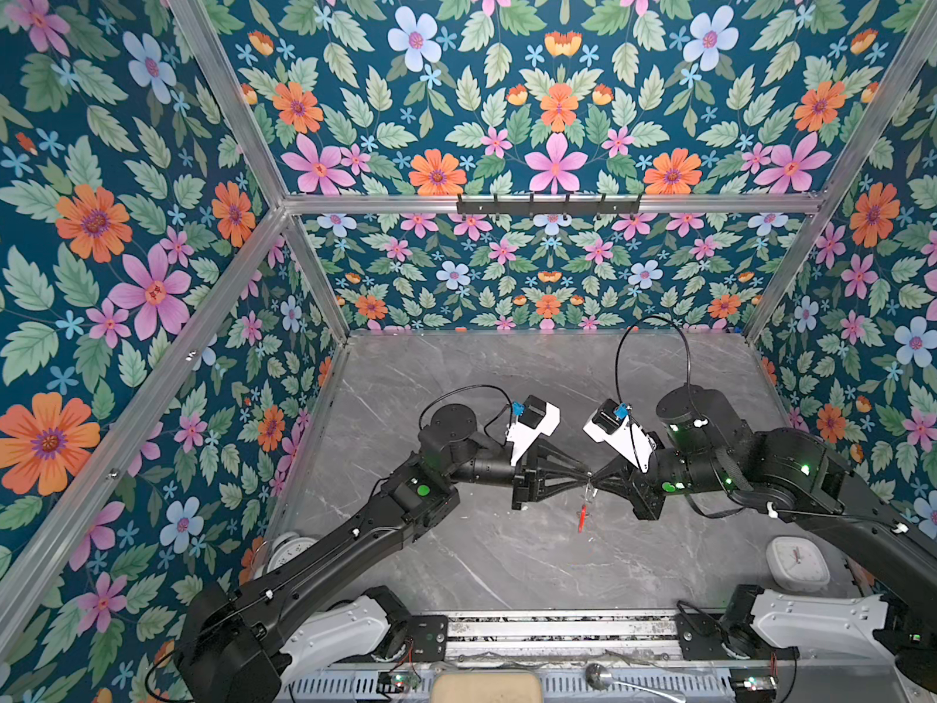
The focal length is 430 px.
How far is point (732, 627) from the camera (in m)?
0.669
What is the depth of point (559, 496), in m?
0.593
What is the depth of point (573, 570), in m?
0.834
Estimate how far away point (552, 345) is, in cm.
121.1
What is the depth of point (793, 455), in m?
0.418
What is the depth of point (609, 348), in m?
1.204
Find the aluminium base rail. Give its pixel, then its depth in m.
(655, 637), 0.767 m
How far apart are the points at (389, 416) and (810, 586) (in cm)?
94.0
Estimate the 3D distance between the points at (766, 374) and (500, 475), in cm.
94.7
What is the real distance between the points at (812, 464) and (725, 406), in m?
0.093
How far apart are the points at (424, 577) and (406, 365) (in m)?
0.545
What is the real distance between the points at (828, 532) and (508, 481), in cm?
35.8
